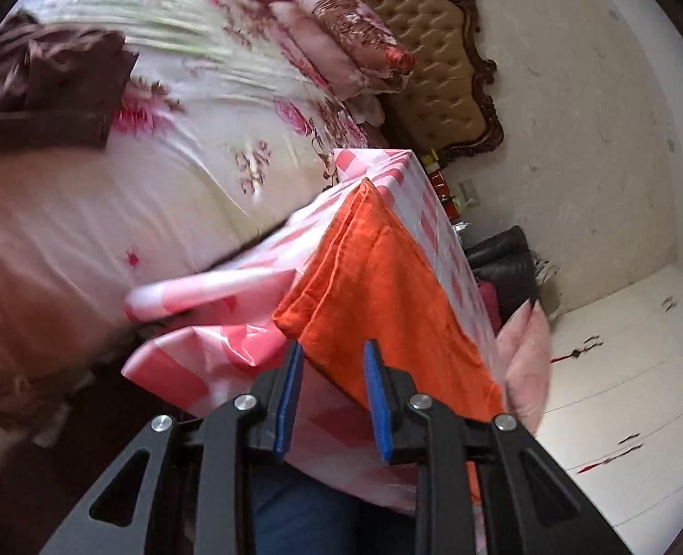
> How much distance separates the camera from the spot at (515, 83)?
112.2 cm
> Where in the image can you see a floral bed?
(109, 185)
